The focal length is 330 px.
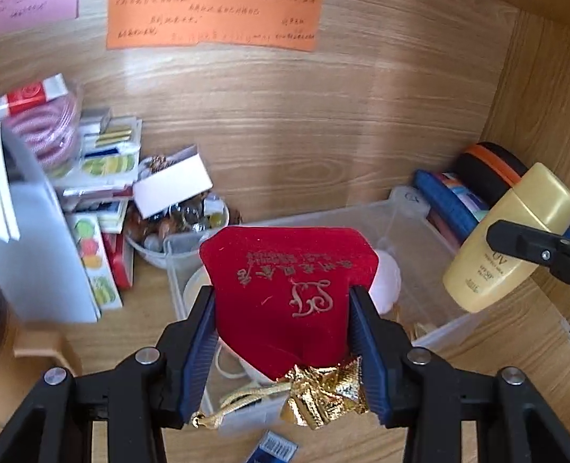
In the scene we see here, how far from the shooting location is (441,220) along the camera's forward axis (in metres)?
0.421

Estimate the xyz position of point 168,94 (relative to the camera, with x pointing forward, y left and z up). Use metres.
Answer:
(0.285, 0.115, 0.133)

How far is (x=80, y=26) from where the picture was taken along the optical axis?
0.680ft

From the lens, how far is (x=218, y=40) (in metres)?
0.264

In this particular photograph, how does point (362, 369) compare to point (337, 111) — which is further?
point (337, 111)

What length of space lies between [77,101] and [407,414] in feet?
0.942

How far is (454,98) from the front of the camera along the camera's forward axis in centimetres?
38.8

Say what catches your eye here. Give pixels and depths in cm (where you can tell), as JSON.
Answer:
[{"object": "white folder", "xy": [37, 251], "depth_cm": 20.6}, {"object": "red velvet pouch", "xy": [288, 288], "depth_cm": 10.8}, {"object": "small blue card", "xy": [267, 460], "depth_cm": 19.2}, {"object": "pink round case", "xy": [386, 283], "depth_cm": 28.9}, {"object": "clear plastic bin", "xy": [418, 235]}]

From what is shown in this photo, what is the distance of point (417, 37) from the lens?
0.315m

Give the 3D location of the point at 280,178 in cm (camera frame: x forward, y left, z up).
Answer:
(39.0, 0.5, 6.4)

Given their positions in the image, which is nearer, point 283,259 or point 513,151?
point 283,259

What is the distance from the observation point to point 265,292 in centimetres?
10.8

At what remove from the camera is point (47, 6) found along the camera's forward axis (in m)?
0.179

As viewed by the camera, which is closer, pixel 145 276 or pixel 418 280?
pixel 145 276

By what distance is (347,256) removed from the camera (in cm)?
12.5

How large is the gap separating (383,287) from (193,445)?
0.211 meters

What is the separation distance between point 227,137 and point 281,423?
28.1 cm

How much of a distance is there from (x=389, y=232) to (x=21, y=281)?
15.40 inches
